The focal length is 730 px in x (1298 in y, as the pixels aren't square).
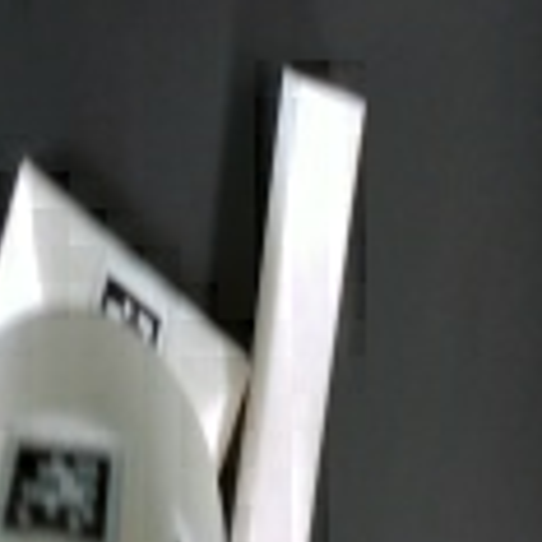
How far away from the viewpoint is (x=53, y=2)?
9.32 inches

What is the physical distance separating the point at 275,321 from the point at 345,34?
0.063 m

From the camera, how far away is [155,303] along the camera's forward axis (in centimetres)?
23.9

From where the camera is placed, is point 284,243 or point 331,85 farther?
point 331,85

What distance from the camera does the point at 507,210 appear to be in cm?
26.9

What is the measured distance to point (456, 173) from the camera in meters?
0.265

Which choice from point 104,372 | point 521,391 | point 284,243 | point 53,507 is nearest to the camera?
point 53,507

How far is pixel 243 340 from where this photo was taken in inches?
10.24

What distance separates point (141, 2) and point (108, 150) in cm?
3.0

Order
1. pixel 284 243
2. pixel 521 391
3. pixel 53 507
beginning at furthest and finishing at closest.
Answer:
pixel 521 391
pixel 284 243
pixel 53 507

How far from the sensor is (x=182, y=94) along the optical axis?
0.810 feet

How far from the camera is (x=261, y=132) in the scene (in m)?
0.252

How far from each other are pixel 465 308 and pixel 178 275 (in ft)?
0.343

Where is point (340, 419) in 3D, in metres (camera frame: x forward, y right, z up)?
(0.270, 0.025, -0.031)

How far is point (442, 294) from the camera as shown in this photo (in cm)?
26.9

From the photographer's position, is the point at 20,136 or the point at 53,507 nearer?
the point at 53,507

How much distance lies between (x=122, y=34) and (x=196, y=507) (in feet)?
0.338

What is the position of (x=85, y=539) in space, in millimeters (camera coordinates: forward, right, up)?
(145, -37, -31)

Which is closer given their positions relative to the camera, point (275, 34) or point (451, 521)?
point (275, 34)

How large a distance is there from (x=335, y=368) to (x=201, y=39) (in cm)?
8.2

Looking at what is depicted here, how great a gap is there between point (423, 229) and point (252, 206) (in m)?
0.062

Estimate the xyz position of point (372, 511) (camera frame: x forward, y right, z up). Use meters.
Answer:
(0.276, 0.038, -0.051)

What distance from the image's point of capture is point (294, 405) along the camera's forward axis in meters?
0.233
